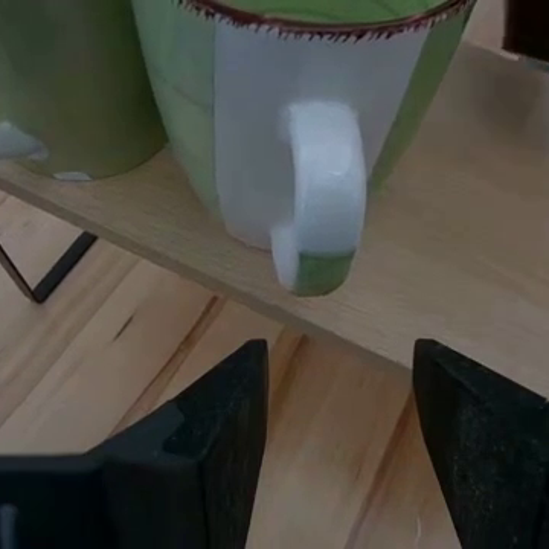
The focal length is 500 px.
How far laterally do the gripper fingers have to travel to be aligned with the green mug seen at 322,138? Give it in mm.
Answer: 6 millimetres to the left
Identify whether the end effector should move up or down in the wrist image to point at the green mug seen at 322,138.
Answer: up
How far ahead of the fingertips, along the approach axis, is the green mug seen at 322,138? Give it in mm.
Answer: roughly 16 millimetres
